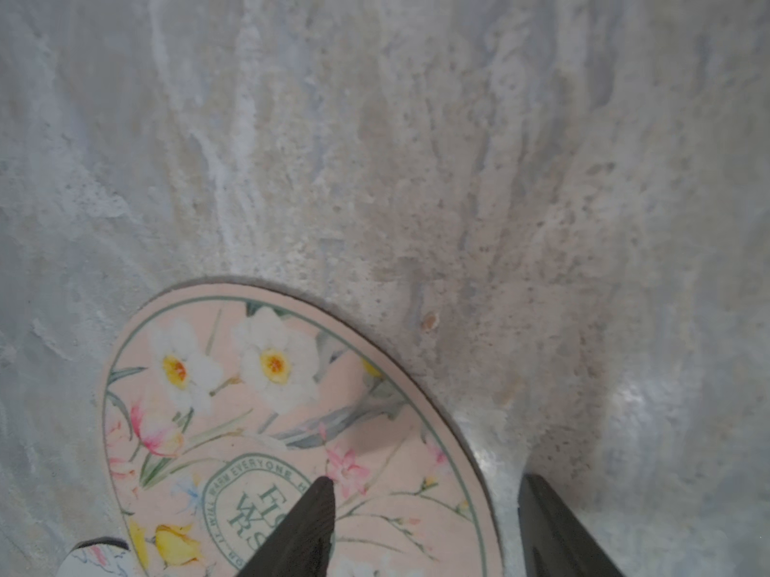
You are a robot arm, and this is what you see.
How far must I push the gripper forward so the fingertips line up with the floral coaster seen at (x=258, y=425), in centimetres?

2.6

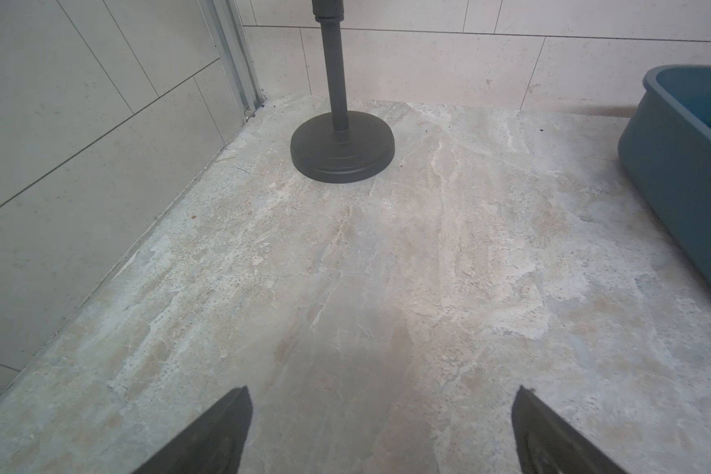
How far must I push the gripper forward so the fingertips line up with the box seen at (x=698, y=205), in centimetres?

11.2

